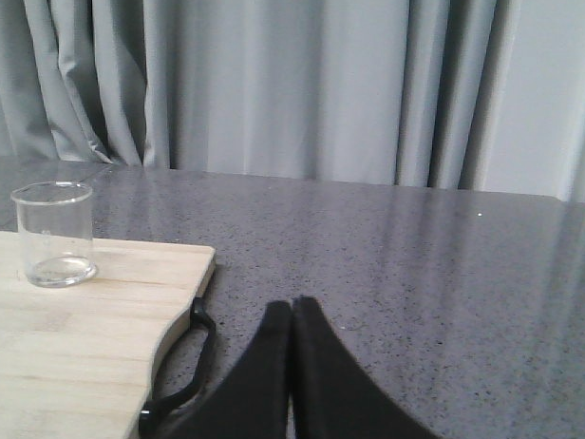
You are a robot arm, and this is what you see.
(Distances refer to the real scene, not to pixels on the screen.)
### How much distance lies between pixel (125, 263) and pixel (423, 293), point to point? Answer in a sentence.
Measured in 3D, the distance from pixel (125, 263) to pixel (423, 293) is 235 mm.

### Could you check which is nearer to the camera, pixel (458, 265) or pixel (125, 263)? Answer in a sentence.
Comparing pixel (458, 265) and pixel (125, 263), the smaller distance from the camera belongs to pixel (125, 263).

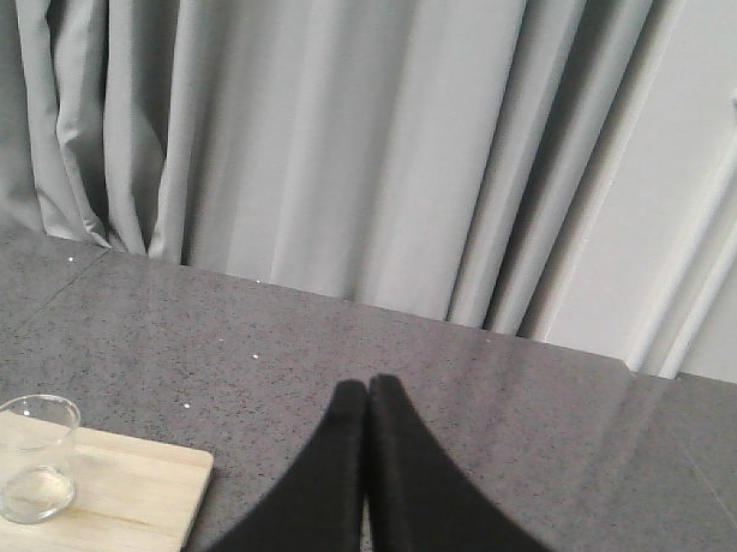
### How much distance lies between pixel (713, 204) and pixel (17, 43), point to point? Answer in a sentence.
Measured in 3D, the distance from pixel (713, 204) to pixel (17, 43) is 798 mm.

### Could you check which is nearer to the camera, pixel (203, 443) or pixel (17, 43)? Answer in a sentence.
Comparing pixel (203, 443) and pixel (17, 43), the smaller distance from the camera belongs to pixel (203, 443).

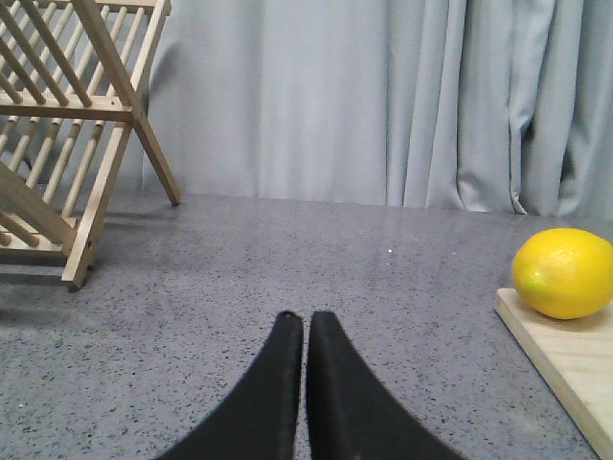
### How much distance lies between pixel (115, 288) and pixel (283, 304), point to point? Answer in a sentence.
Measured in 3D, the distance from pixel (115, 288) to pixel (283, 304) is 145 mm.

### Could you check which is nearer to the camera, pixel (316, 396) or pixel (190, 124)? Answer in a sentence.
Comparing pixel (316, 396) and pixel (190, 124), the smaller distance from the camera belongs to pixel (316, 396).

